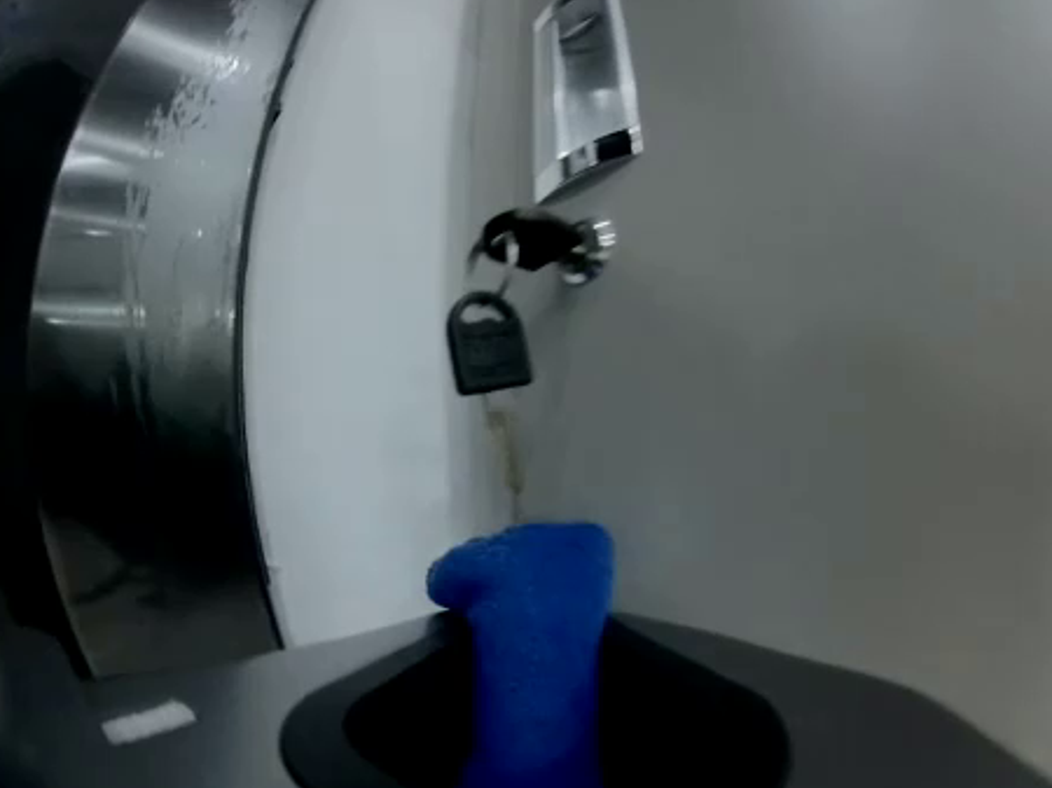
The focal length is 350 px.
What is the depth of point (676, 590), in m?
0.088
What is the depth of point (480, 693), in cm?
7.7
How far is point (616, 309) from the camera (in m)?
0.096
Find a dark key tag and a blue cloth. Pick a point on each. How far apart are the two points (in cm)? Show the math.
Dark key tag: at (487, 347), depth ≈ 8.3 cm
Blue cloth: at (524, 669), depth ≈ 7.3 cm
Gap in the image plane ≈ 7.6 cm
Depth gap = 8.3 − 7.3 = 1.0 cm
Distance = √(gap in the image plane² + depth gap²) = √(7.6² + 1.0²) = 7.7 cm
